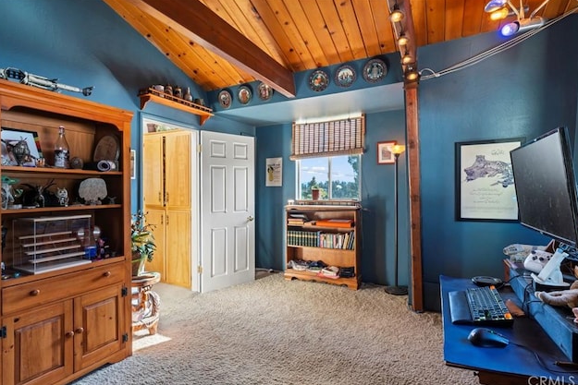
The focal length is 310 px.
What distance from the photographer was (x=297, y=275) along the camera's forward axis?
4270 millimetres

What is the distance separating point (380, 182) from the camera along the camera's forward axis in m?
4.08

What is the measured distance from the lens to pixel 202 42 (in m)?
2.31

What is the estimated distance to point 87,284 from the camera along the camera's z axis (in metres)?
2.11

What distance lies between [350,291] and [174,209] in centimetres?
253

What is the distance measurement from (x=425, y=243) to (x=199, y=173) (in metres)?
2.71

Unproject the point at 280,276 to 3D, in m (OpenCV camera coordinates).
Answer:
(-0.12, 1.23, 4.52)

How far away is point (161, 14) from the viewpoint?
192cm

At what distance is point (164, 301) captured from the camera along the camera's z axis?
353 cm

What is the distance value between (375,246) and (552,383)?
3.28m

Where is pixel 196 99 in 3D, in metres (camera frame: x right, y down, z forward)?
(-1.15, -1.16, 3.86)

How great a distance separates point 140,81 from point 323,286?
126 inches

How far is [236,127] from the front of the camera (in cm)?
460

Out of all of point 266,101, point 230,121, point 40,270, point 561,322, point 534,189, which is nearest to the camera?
point 561,322

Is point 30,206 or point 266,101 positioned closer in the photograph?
point 30,206

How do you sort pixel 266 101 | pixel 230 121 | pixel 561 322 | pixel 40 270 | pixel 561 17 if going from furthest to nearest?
pixel 230 121 > pixel 266 101 > pixel 561 17 > pixel 40 270 > pixel 561 322

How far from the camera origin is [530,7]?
256cm

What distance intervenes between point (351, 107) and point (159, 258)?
330 centimetres

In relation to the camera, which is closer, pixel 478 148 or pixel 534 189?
pixel 534 189

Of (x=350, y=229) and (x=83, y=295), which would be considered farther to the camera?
(x=350, y=229)

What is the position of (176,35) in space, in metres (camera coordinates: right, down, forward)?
(-1.21, -1.68, 3.31)

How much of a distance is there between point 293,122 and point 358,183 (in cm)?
133

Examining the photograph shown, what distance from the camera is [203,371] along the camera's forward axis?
2152mm
